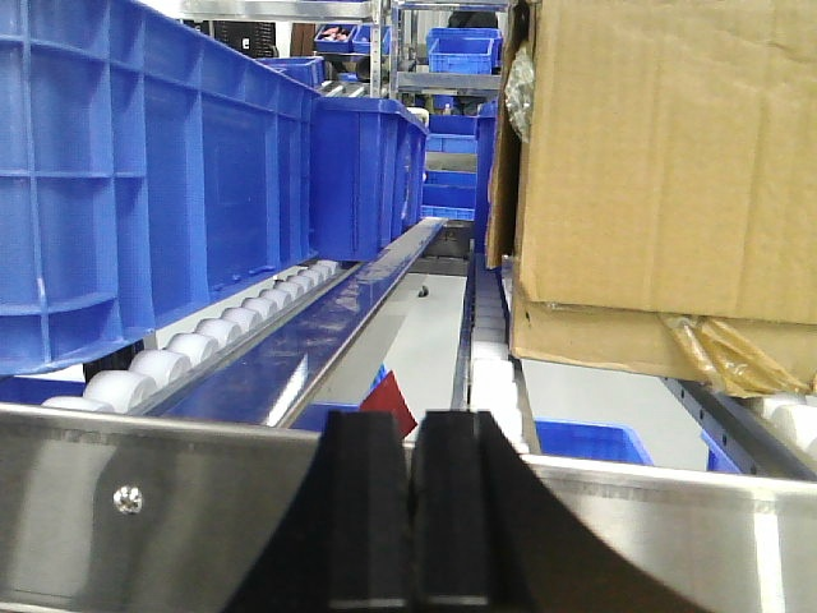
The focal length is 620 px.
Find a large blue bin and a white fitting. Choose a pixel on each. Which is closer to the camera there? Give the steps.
Large blue bin: at (155, 152), depth ≈ 32.3 cm
White fitting: at (120, 388), depth ≈ 28.0 cm
Compare the depths: 28.0 < 32.3
Closer to the camera: white fitting
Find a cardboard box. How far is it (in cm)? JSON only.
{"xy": [665, 173], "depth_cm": 30.8}
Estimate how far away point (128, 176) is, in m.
0.287
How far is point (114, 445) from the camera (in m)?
0.183
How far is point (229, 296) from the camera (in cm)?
42.0
